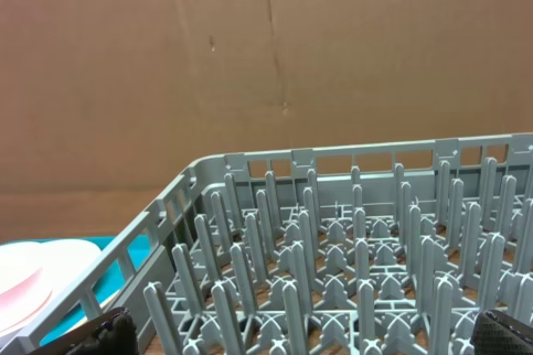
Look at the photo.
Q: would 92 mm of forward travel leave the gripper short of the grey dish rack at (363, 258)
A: yes
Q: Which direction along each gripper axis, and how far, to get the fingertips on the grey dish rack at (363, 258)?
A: 56 mm to the right, then 129 mm down, then 222 mm forward
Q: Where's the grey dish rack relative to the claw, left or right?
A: right
